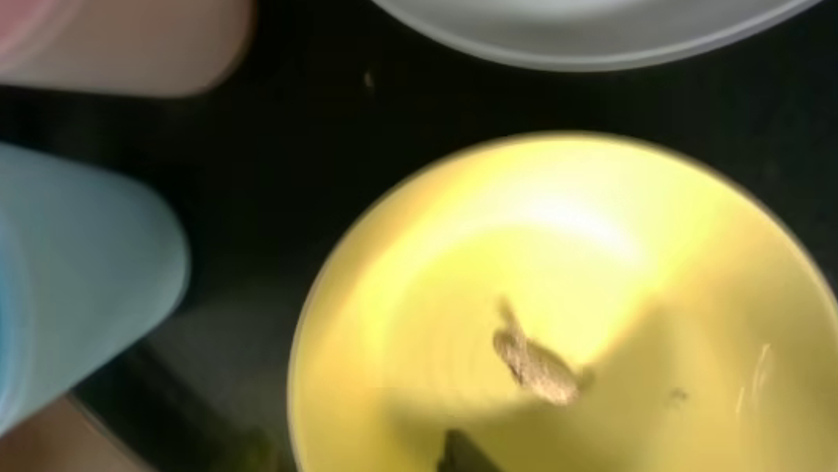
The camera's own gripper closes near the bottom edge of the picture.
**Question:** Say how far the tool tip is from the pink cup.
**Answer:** Approx. 97 mm

